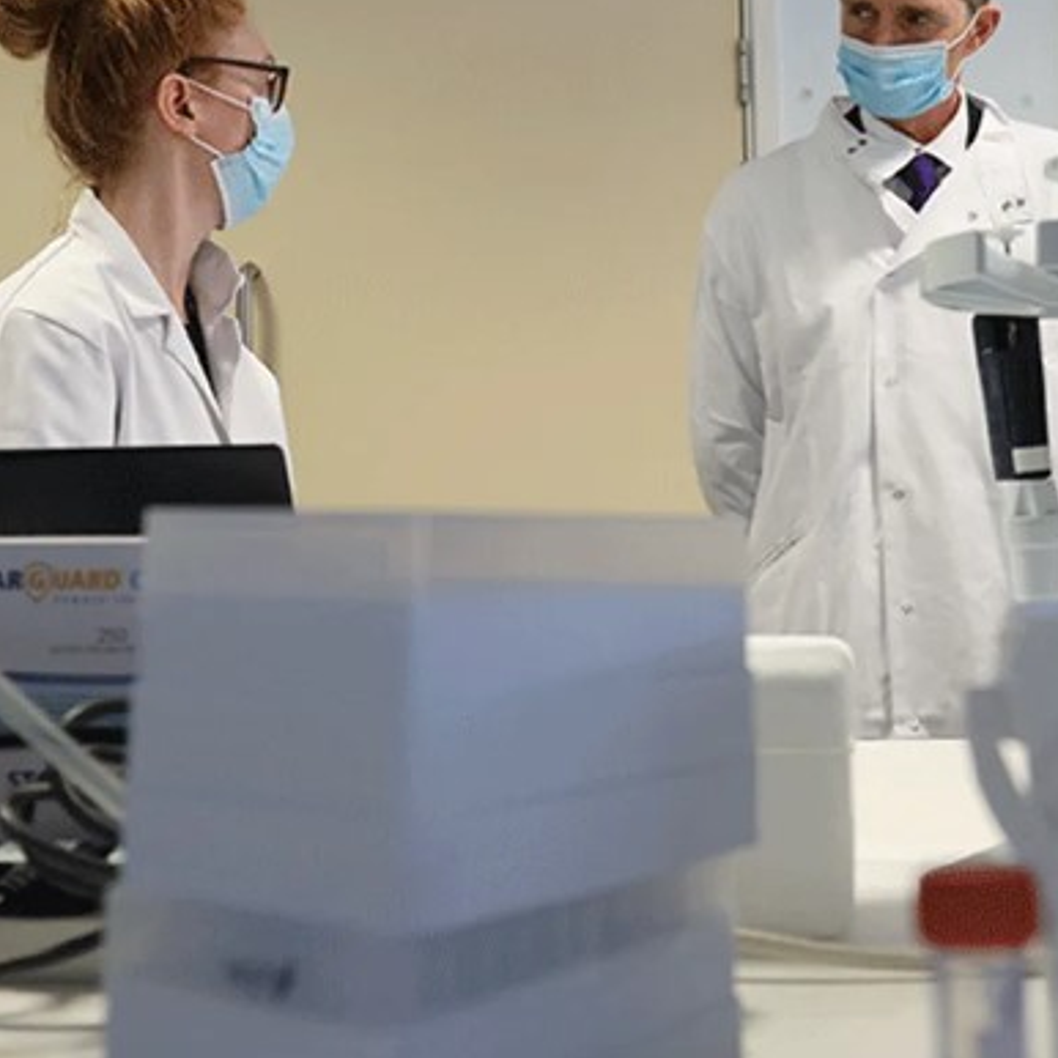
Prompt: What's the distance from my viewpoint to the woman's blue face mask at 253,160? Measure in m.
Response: The camera is separated from the woman's blue face mask at 253,160 by 2.19 m.

